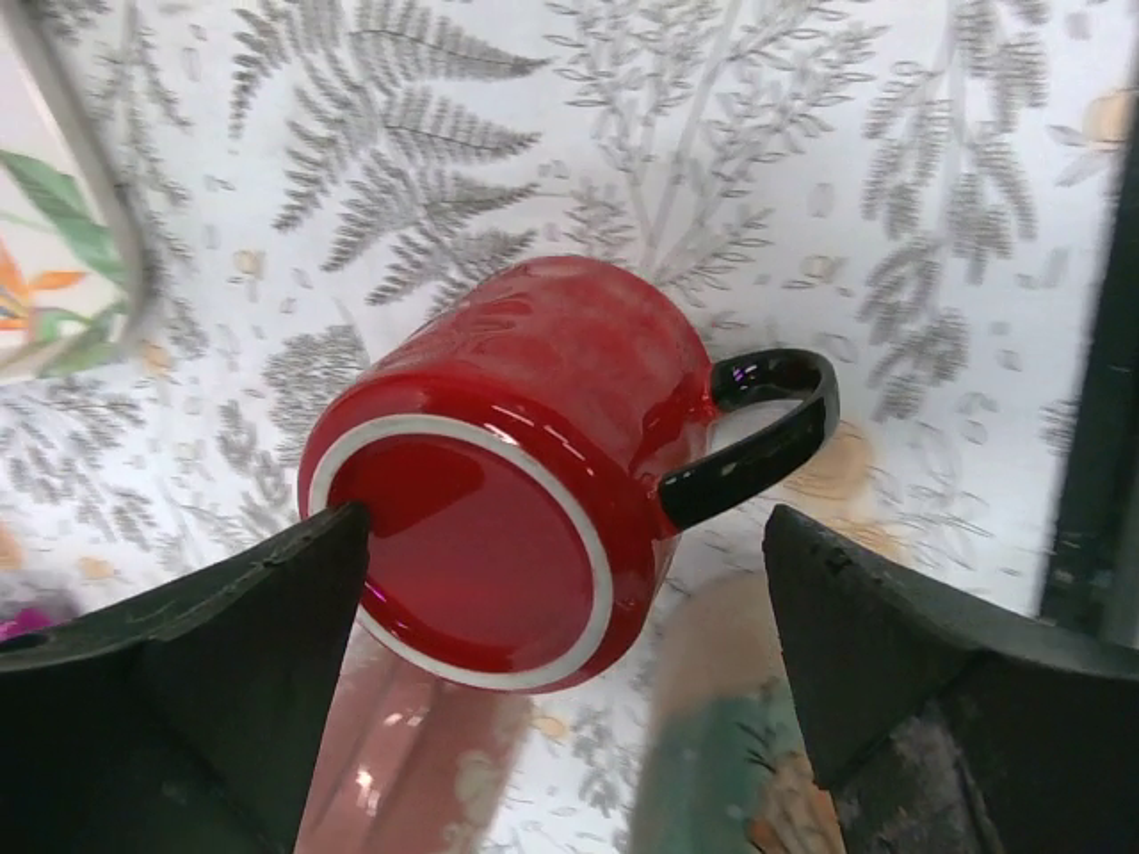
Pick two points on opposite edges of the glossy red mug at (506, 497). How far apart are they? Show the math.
Real size ~ 11.3 cm
Edge pixels: (374, 636), (682, 314)
Apparent size = sqrt((682 - 374)**2 + (636 - 314)**2) = 446 px
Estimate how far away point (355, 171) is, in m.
0.20
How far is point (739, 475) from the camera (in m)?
0.13
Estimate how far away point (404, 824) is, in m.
0.21
